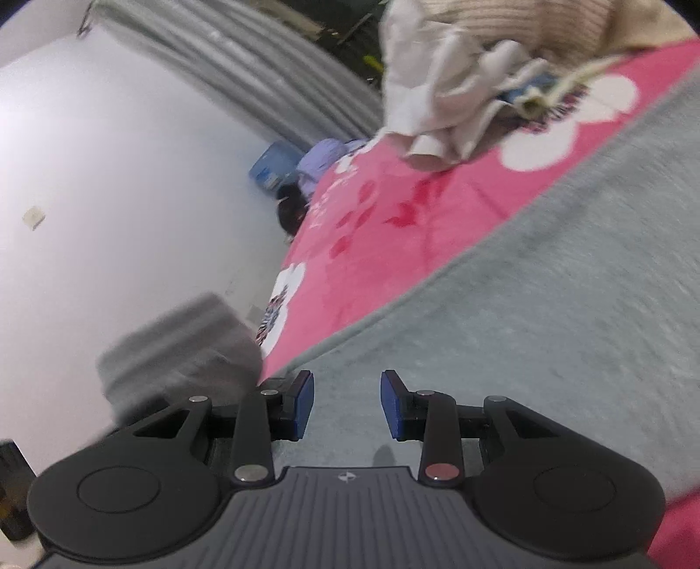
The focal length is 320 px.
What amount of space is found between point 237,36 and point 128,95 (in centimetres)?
71.2

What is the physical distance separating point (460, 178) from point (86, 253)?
4.210 ft

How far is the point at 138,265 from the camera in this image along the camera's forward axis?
1.10 meters

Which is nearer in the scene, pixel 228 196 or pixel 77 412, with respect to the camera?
pixel 77 412

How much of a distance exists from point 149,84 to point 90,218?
104.7cm

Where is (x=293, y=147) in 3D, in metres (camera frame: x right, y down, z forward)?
(-0.297, -0.837, 1.652)

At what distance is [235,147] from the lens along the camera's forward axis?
1.66 metres

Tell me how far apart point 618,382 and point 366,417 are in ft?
0.53

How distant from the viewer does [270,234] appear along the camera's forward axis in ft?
5.34

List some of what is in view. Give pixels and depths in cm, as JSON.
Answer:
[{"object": "grey garment", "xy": [547, 315], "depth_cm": 14.9}, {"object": "pink bedcover", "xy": [385, 236], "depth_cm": 40.3}, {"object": "white wall", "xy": [131, 175], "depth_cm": 118.8}]

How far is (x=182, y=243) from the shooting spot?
127.6 centimetres

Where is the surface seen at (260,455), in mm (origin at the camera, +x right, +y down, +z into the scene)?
(-18, 33, 61)

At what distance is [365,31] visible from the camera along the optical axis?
2325mm

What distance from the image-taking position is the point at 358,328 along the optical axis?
0.27 m

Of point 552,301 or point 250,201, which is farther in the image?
point 250,201

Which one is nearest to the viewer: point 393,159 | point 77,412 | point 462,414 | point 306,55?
point 462,414

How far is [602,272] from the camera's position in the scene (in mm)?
131

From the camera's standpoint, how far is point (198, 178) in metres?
1.44
